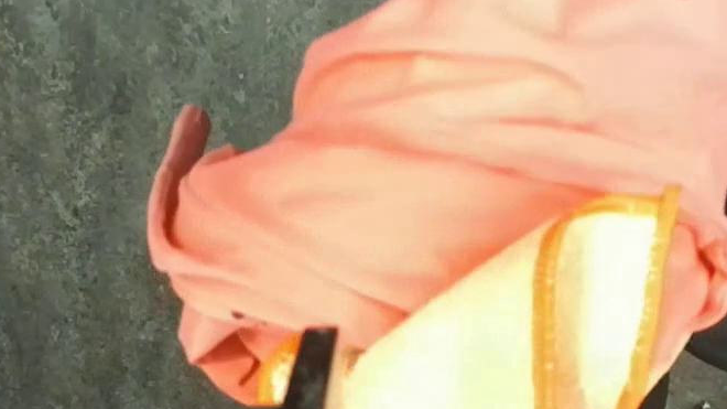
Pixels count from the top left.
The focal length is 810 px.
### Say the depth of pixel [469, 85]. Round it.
24 centimeters.

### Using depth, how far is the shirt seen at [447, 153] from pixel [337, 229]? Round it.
approx 4 centimeters

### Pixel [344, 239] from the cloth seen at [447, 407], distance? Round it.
I'd say 6 centimeters.

